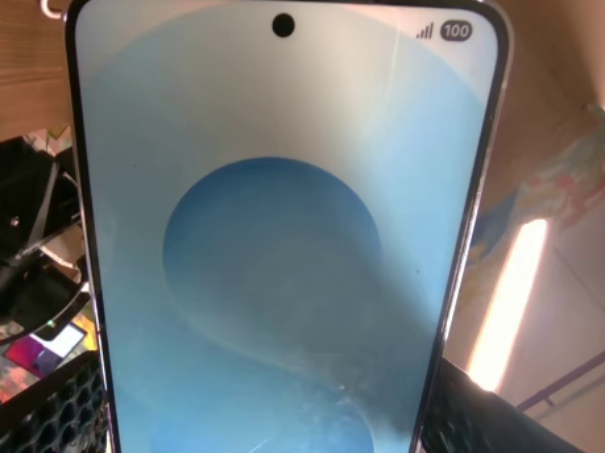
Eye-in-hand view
Which is closer to where the photo was taken from, the spot at (538, 78) or the spot at (244, 406)?
[A] the spot at (244, 406) [B] the spot at (538, 78)
[A] the spot at (244, 406)

Let me know the depth of the spot at (98, 53).
[A] 3 centimeters [B] 7 centimeters [C] 2 centimeters [D] 4 centimeters
[B] 7 centimeters

How far are the spot at (244, 406) and the spot at (211, 96) from each other?
[A] 4 centimeters [B] 6 centimeters
[B] 6 centimeters

How far does the camera sit from the spot at (502, 38)?
[A] 7 centimeters [B] 11 centimeters [C] 17 centimeters
[A] 7 centimeters

Could you tell me how far apart the spot at (178, 340) and the spot at (538, 78) really are?
[A] 98 centimeters [B] 51 centimeters
[A] 98 centimeters

